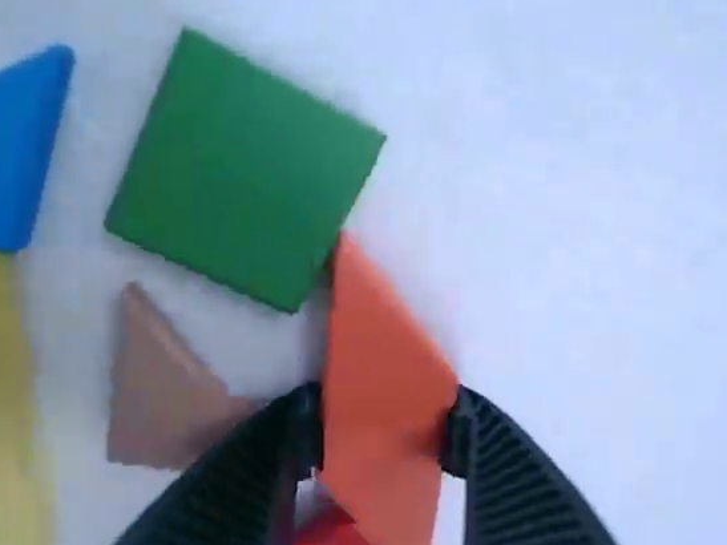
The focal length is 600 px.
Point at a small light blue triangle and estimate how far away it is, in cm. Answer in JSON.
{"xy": [12, 140], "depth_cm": 9.0}
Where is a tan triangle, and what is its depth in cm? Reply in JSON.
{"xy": [158, 392], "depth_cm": 10.5}
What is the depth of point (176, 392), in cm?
10.5
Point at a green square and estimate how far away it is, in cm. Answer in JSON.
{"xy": [246, 192], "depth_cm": 9.6}
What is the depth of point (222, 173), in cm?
9.5
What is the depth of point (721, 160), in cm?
10.7
